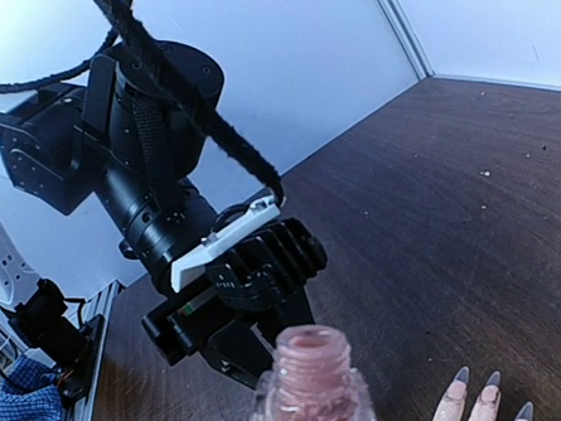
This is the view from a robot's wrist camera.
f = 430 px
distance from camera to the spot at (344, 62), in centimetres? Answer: Roughly 75.4 cm.
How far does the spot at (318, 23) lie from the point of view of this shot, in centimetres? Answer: Roughly 72.5 cm from the viewpoint.
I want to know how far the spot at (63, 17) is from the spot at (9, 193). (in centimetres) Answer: About 32.3 cm, straight-line.
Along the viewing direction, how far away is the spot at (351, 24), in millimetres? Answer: Approximately 742 mm.
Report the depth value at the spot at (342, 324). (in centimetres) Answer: The camera is 35.2 cm from the spot at (342, 324).
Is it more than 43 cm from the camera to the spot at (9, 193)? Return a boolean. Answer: True
